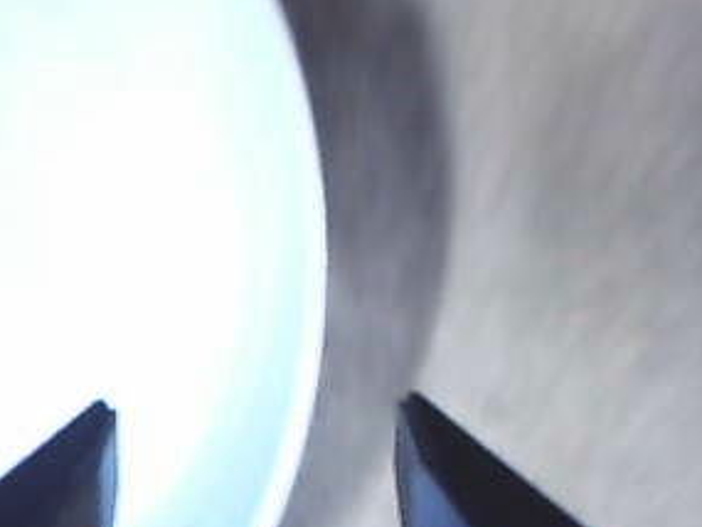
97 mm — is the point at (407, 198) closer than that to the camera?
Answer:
No.
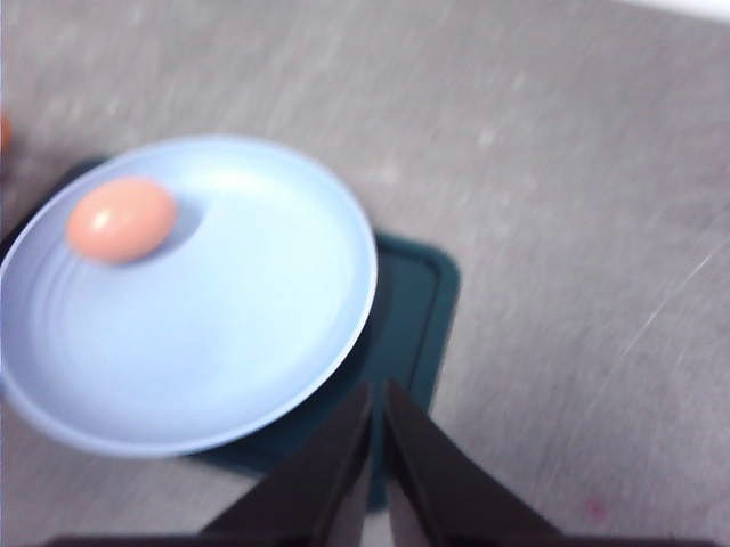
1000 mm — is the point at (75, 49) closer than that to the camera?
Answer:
Yes.
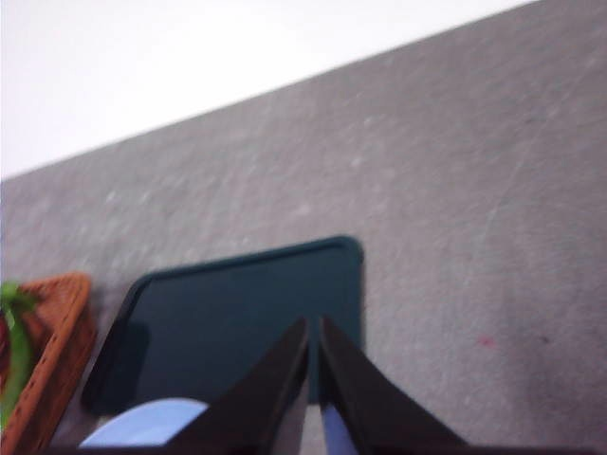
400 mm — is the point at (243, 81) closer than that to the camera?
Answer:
No.
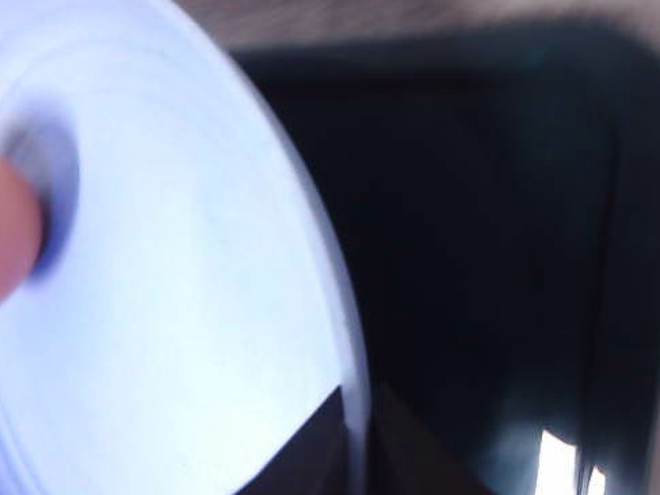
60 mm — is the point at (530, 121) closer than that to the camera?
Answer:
No.
